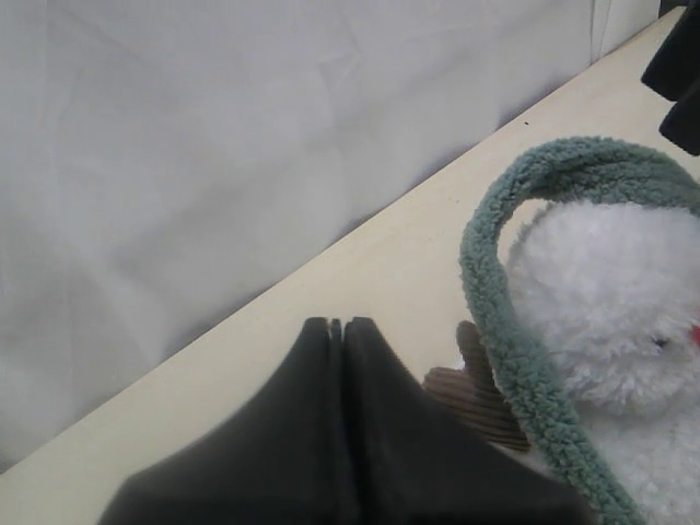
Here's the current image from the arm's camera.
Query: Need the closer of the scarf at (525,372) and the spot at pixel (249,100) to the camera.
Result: scarf at (525,372)
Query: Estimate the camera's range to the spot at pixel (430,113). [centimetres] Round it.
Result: 62
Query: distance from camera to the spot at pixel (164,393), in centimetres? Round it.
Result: 48
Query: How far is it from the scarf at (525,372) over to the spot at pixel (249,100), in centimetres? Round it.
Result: 35
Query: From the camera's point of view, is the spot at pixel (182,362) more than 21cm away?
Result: Yes
